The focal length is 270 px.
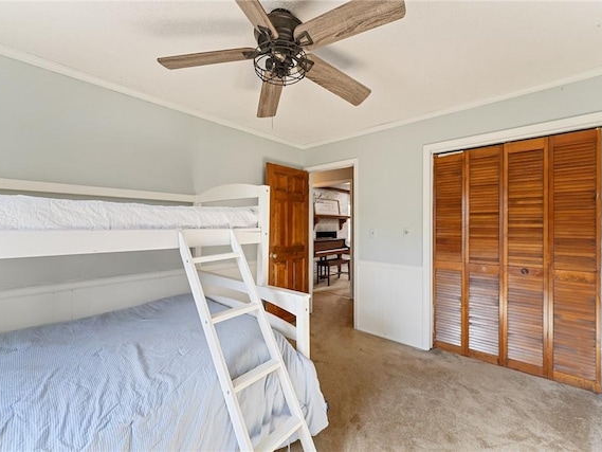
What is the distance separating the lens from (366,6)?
1.05 metres

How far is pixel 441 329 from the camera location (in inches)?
108

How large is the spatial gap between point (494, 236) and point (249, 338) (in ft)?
7.58

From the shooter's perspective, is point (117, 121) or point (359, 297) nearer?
point (117, 121)

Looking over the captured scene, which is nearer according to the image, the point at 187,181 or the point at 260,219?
the point at 260,219

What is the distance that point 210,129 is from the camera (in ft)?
9.43

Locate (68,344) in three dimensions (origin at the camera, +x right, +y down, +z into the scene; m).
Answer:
(-1.24, 0.63, 1.47)

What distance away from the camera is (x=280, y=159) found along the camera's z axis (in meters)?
3.63

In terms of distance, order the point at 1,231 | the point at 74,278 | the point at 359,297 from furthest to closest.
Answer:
the point at 359,297, the point at 74,278, the point at 1,231

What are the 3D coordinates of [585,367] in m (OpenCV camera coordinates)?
(2.16, 1.08, 2.02)

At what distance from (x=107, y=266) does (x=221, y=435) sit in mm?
1685

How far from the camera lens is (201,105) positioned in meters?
2.62

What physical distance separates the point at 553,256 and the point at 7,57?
421cm

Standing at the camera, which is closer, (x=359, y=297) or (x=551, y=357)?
(x=551, y=357)

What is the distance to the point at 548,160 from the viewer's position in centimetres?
217

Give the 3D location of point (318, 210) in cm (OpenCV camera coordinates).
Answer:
(46, -40, 675)

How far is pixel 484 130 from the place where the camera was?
245cm

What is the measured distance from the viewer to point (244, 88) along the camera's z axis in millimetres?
2286

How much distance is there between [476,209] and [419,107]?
1.12 m

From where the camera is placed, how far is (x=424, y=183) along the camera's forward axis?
277 centimetres

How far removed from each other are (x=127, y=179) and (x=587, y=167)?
12.1ft

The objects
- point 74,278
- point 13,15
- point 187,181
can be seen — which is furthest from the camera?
point 187,181

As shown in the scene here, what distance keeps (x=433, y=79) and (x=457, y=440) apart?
250 centimetres
